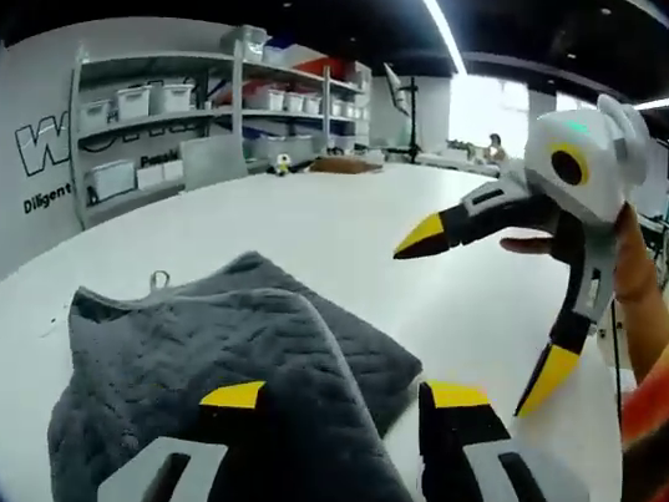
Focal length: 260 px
The camera's distance to pixel (336, 118) comes out to 3.49 metres.
The image puts pixel (527, 399) at a depth of 0.10 metres.
Pixel (471, 136) is farther from the camera than pixel (265, 132) by 1.23 metres.
The actual distance between pixel (527, 399) and pixel (336, 118) is close to 3.94 metres.
The actual distance between pixel (491, 354) and pixel (284, 270) is close to 0.24 metres.
